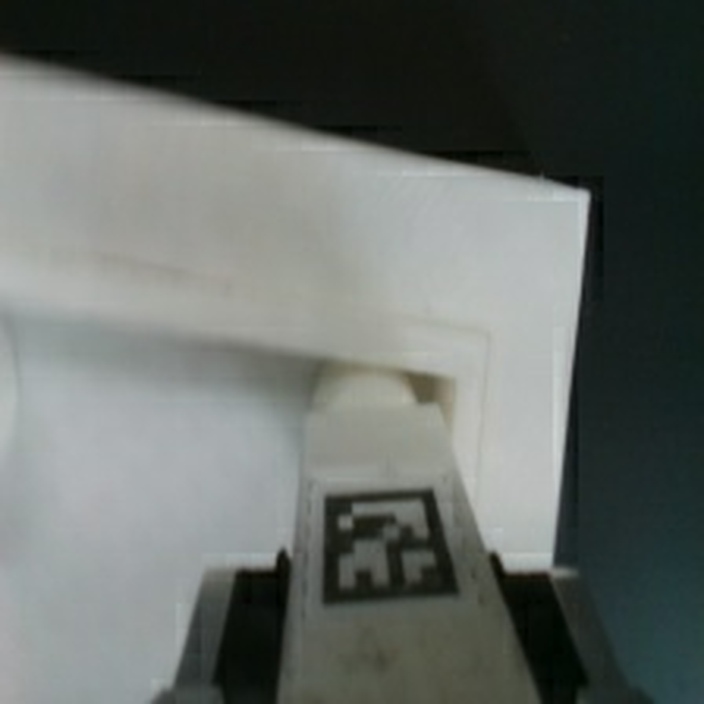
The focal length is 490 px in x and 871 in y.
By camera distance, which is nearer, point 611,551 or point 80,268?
point 80,268

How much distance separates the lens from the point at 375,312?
115mm

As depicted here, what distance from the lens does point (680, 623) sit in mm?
161

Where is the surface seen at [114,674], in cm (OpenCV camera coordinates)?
(-7.6, 5.8, 15.7)

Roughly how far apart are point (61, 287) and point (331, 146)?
64mm

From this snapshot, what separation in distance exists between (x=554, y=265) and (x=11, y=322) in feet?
0.48

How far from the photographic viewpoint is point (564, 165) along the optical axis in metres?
0.14

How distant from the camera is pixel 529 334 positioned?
0.12 meters

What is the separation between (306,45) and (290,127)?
0.042 ft

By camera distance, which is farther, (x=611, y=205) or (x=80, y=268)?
(x=611, y=205)

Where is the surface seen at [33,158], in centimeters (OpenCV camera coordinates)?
(-7.1, -2.3, 10.8)

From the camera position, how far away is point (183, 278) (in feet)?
0.37

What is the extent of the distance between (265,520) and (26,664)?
0.08 metres

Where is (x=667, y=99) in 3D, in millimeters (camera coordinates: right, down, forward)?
(87, -39, 139)

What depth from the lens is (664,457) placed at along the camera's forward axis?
0.15 metres

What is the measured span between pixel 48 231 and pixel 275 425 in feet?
0.21

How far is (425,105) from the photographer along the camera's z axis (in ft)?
0.45

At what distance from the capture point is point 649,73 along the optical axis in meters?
0.14

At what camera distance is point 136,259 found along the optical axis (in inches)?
4.42

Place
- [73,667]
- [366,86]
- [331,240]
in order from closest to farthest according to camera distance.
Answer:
[331,240] < [366,86] < [73,667]

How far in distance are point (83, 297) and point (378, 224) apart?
0.223ft

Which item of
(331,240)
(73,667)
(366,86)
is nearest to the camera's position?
(331,240)
